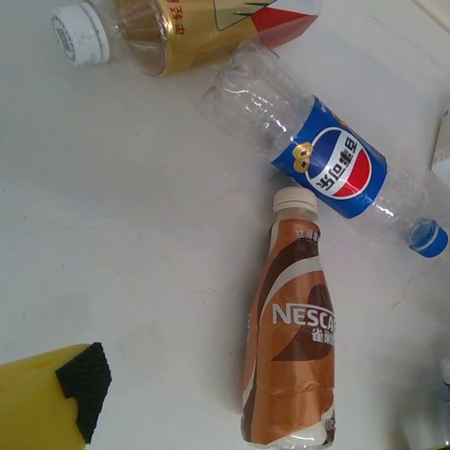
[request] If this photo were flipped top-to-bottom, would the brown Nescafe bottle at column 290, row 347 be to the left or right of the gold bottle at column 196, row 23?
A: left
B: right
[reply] B
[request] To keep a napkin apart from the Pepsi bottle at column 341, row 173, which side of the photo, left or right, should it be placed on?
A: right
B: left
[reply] B
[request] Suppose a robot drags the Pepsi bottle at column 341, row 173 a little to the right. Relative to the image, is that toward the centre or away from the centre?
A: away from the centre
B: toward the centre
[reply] A
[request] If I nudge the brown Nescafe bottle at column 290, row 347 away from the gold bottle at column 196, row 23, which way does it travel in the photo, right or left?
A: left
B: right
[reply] B
